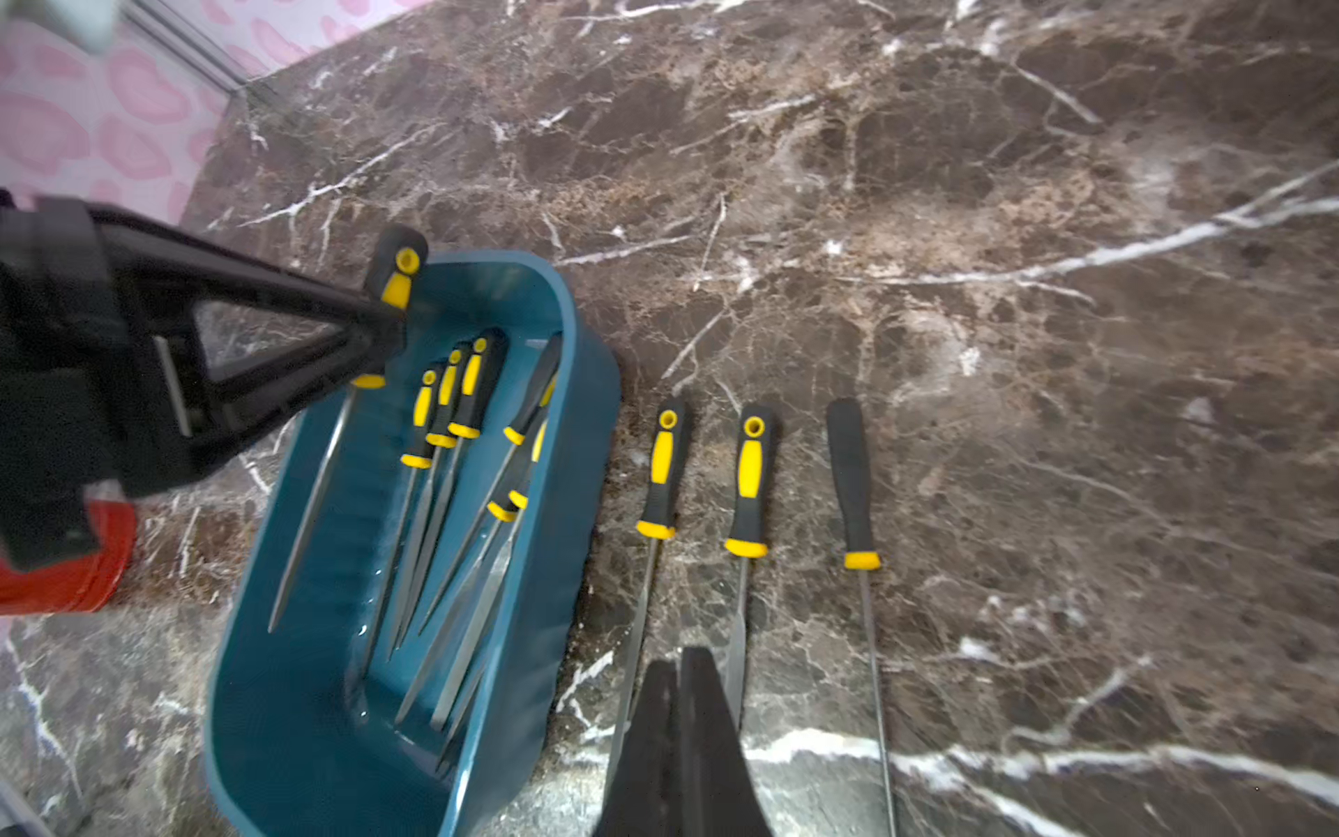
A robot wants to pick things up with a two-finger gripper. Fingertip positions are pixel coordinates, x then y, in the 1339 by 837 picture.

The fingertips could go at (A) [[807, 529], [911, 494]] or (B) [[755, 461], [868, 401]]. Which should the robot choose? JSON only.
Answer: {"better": "A", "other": "blocked"}

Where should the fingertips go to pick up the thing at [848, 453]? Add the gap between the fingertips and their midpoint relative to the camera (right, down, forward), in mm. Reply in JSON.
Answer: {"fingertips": [[807, 488], [898, 481]], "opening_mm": 35, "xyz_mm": [76, 25, 191]}

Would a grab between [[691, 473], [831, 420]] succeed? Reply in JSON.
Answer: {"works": false, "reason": "blocked"}

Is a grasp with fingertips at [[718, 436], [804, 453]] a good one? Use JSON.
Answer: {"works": true}

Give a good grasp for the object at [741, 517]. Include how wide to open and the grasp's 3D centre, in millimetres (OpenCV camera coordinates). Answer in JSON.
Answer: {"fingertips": [[708, 536], [794, 551]], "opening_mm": 38, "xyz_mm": [37, 50, 202]}

